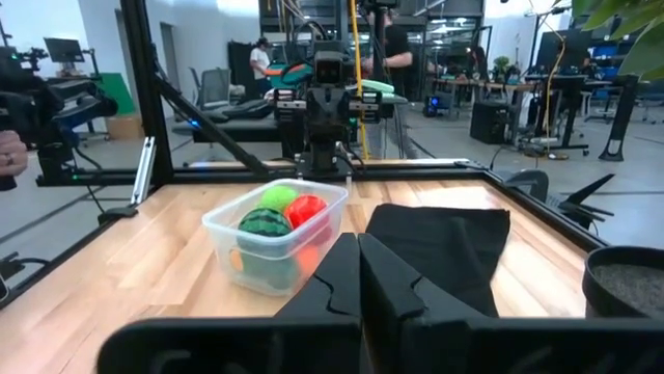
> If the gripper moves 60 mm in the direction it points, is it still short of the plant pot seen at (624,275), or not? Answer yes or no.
Yes.
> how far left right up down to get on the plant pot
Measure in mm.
right 230; down 106
